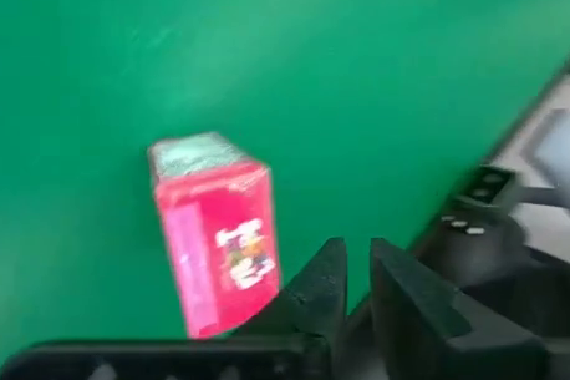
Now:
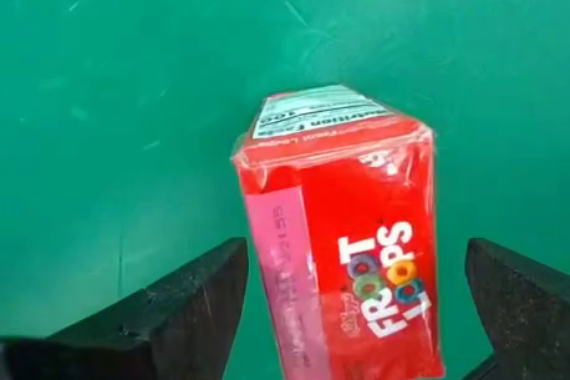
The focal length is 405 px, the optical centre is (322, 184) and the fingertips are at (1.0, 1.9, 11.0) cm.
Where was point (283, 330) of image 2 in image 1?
[189, 287]
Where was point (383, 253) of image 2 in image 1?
[243, 238]
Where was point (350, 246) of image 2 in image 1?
[224, 235]
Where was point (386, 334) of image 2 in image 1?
[248, 286]
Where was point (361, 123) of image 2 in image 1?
[227, 166]
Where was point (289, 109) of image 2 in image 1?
[180, 157]
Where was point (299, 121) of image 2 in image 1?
[190, 166]
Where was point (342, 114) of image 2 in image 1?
[215, 161]
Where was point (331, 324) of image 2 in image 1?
[215, 283]
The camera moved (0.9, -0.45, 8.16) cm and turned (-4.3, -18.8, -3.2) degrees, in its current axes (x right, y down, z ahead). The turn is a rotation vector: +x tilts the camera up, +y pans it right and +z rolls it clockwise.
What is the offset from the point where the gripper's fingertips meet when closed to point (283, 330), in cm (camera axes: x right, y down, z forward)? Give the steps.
Match in image 1: (189, 287)
Lens distortion: small
Without the rotation = (189, 287) rotated by (4.3, 18.8, 3.2) degrees = (323, 247)
Shift in y = 247 - 330 = -83 px
Pixels from centre = 247 - 184 = 63 px
Depth = (focal length * move down - pixels from centre * move ahead) / shift = (405 * (-0.45) - 63 * 8.16) / (-83) = (-182.25 - 514.08) / (-83) = -696.33 / (-83) = 8.4 cm
Right of the camera = (x - centre x) * depth / focal length = (283 - 322) * 8.4 / 405 = -0.8 cm
Down from the camera = (y - centre y) * depth / focal length = (330 - 184) * 8.4 / 405 = 3.0 cm
From the fingertips = (right, down, depth) - fingertips = (-0.8, 3.0, 8.4) - (1.0, 1.9, 11.0) = (-1.8, 1.1, -2.6) cm
If I closed now, would that point be between the fingertips? maybe
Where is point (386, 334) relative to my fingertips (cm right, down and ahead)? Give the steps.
Match in image 1: (248, 286)
Lens distortion: small
Without the rotation = (248, 286) rotated by (4.3, 18.8, 3.2) degrees = (378, 253)
Shift in y = 253 - 334 = -81 px
Pixels from centre = 253 - 184 = 69 px
Depth = (focal length * move down - pixels from centre * move ahead) / shift = (405 * (-0.45) - 69 * 8.16) / (-81) = (-182.25 - 563.04) / (-81) = -745.29 / (-81) = 9.2 cm
Right of the camera = (x - centre x) * depth / focal length = (386 - 322) * 9.2 / 405 = 1.5 cm
Down from the camera = (y - centre y) * depth / focal length = (334 - 184) * 9.2 / 405 = 3.4 cm
From the fingertips = (right, down, depth) - fingertips = (1.5, 3.4, 9.2) - (1.0, 1.9, 11.0) = (0.5, 1.5, -1.8) cm
If I closed now, would that point be between the fingertips? yes
